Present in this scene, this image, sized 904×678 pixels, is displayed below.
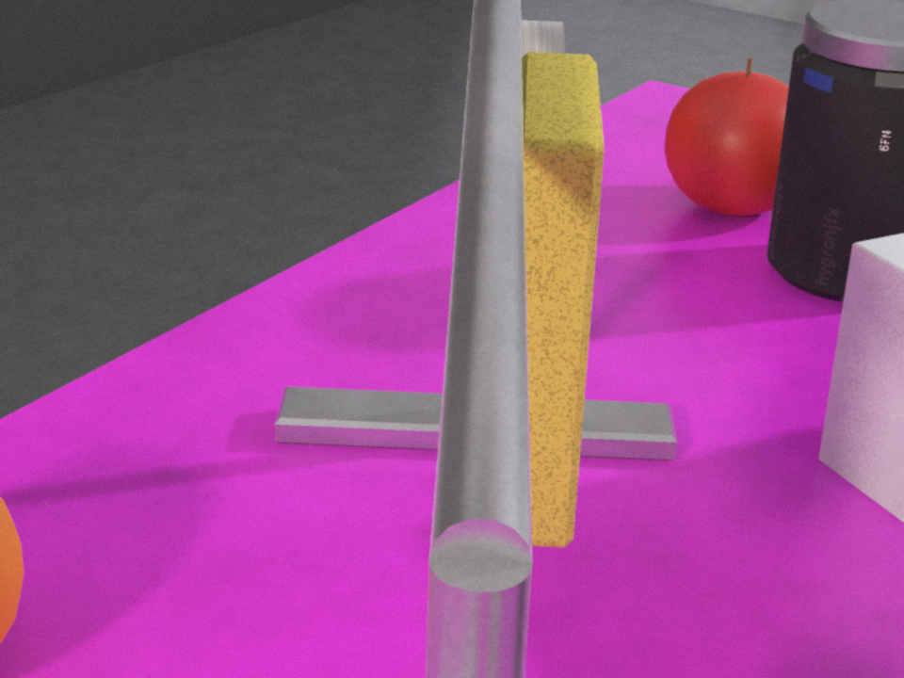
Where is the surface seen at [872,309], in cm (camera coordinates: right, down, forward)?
(15.7, -1.1, 60.3)

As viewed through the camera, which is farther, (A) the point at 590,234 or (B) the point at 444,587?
(A) the point at 590,234

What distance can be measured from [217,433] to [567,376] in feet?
1.009

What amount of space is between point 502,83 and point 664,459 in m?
0.341

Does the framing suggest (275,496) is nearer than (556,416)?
No

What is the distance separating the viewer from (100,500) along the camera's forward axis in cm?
60.5

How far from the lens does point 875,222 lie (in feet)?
2.487

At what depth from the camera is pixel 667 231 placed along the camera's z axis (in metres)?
0.858

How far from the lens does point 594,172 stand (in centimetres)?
34.9

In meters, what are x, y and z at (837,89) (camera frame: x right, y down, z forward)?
(0.177, -0.114, 0.739)

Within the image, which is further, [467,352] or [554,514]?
[554,514]

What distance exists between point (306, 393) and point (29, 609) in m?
0.159

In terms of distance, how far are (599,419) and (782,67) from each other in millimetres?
3494

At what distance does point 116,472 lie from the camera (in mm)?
623

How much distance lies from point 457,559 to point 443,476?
0.044 feet

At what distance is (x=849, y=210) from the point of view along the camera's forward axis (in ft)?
2.487

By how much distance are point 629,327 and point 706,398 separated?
7.3 centimetres

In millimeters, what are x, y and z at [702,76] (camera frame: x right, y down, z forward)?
(605, -634, 3894)

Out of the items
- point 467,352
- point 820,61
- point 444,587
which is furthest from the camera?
point 820,61

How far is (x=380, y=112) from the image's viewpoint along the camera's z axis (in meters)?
3.578

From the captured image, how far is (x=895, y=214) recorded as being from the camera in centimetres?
75.6

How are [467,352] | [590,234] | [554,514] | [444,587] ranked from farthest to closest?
[554,514] > [590,234] > [467,352] > [444,587]

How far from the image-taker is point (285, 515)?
23.63 inches
